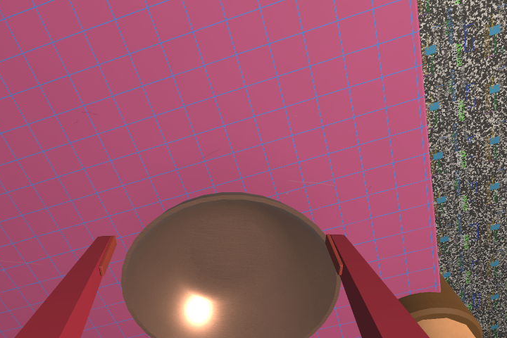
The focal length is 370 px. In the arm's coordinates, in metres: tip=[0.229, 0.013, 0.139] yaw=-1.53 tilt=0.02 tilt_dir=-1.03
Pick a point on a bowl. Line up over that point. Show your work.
Bowl: pixel (230, 271)
Going straight down, the gripper lands at: (218, 134)
Offset right in the image ≈ 0.008 m
Offset up in the image ≈ -0.116 m
Image right, in the arm's axes = (cos(yaw), sin(yaw)) = (cos(-1.53), sin(-1.53)) = (0.041, -0.999)
Image up, in the arm's axes = (-sin(yaw), cos(yaw)) = (0.999, 0.041)
Move = offset right × image right + offset up × image up = 0.008 × (0.041, -0.999) + (-0.116) × (0.999, 0.041) = (-0.116, -0.013) m
Target = tip + move = (0.229, 0.013) + (-0.116, -0.013) = (0.113, 0.000) m
Length of the move = √((-0.116)² + (-0.013)²) = 0.117 m
Lined up before the move (within 0.02 m)? 0.117 ≥ 0.02, so no
